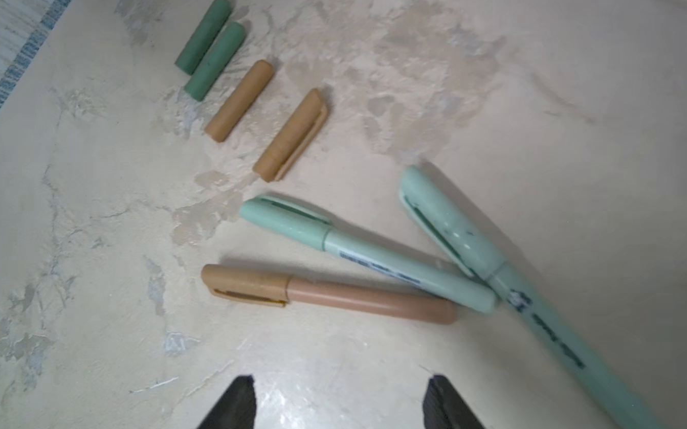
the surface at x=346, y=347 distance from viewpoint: 17.0 cm.
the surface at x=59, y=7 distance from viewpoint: 40.7 cm.
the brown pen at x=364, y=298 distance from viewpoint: 16.3 cm.
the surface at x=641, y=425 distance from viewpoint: 11.9 cm.
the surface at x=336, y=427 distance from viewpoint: 16.4 cm.
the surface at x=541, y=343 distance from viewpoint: 14.1 cm.
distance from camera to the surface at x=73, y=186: 28.3 cm.
